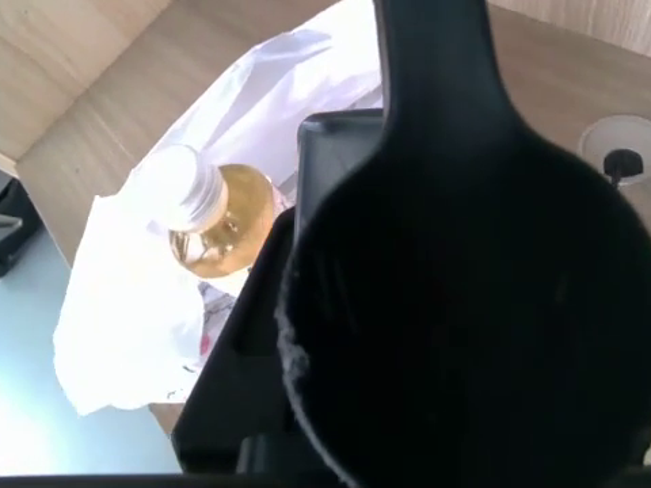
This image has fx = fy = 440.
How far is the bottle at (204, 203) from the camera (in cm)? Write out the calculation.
Real size ≈ 5.7 cm
Opposite edges: (175, 256), (225, 165)
Size in the image = √((225 - 175)² + (256 - 165)²) = 104 px
Distance from the camera = focal length · real size / size in the image = 440 · 5.7 / 104 = 24.1 cm
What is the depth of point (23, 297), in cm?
153.5
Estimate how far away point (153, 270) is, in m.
0.313
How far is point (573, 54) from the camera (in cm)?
38.5
